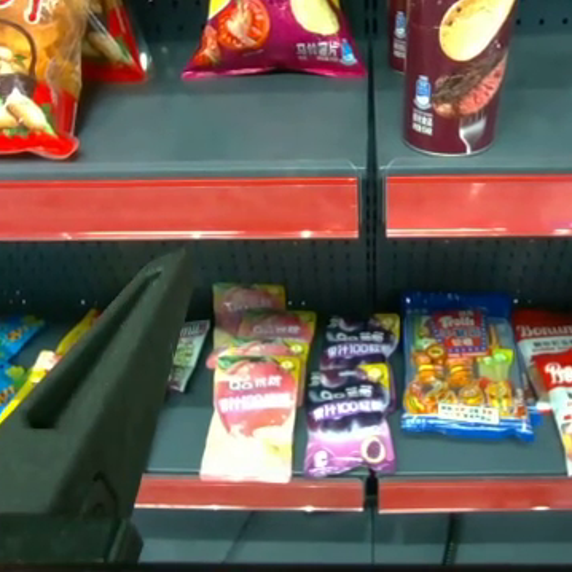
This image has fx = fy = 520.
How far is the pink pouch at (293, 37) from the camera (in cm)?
47.1
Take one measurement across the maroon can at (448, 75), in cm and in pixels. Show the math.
Actual size ~ 6.2 cm
Edges: (404, 74), (502, 78)
Apparent size = sqrt((502 - 404)**2 + (78 - 74)**2) = 98 px
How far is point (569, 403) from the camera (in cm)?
64.9
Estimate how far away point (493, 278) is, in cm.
79.0
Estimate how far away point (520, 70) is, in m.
0.458
